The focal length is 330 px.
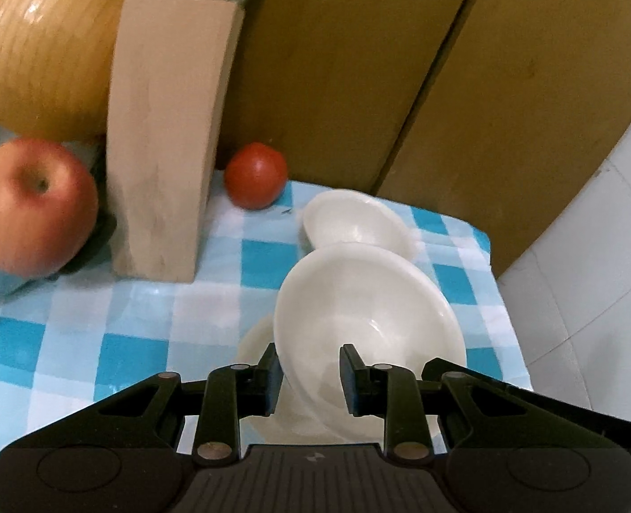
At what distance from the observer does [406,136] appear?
1.205ft

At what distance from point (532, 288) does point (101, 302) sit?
2.216 feet

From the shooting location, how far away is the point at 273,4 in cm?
24.1

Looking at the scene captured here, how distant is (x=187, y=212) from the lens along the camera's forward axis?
0.228 m

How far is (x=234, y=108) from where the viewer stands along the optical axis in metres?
0.324

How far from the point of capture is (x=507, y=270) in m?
0.617

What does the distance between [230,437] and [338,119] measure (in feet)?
1.137

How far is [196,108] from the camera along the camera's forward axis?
18.3cm

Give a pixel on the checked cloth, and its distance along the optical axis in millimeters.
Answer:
[137, 353], 218 millimeters

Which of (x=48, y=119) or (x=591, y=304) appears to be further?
(x=591, y=304)

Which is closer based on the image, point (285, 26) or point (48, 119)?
point (48, 119)

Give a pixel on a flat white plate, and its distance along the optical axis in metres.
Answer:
(253, 344), 0.237 metres

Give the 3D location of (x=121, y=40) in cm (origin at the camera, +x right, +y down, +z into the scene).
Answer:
(-11.4, -13.0, 14.3)

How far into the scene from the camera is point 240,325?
262 mm

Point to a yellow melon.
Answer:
[48,49]

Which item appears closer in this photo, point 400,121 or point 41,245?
point 41,245

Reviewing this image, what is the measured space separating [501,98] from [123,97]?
38.3 cm

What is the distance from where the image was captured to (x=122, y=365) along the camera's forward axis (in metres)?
0.208

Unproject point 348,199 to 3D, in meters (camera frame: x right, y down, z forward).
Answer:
(0.034, -0.059, 0.344)

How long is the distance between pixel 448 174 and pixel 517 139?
0.113 m
